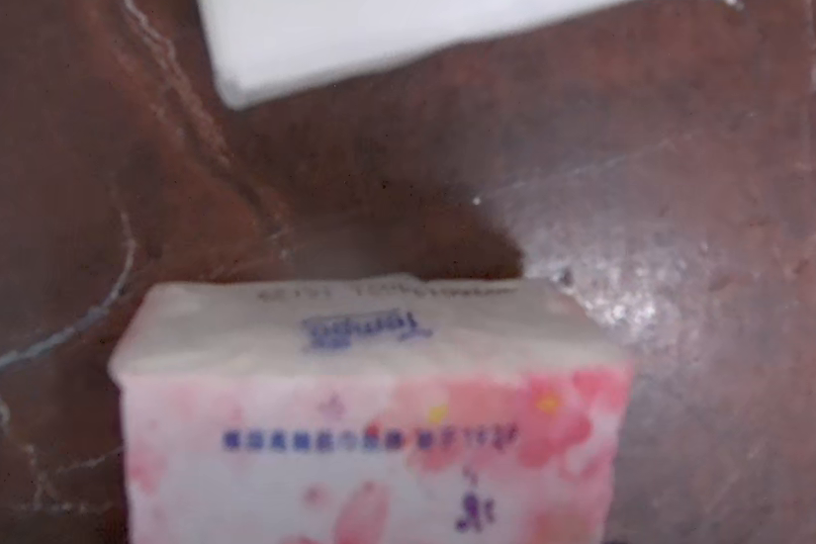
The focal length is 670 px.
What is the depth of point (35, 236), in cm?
8.5
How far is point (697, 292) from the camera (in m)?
0.097
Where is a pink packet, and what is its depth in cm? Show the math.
Pixel: (374, 489)
Edges: (130, 539), (603, 539)
Span in the image = 603 - 130 = 473 px
Actual span ~ 4.9 cm
Depth = focal length * actual span / span in the image = 670 * 4.9 / 473 = 6.9 cm
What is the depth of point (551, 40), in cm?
8.6
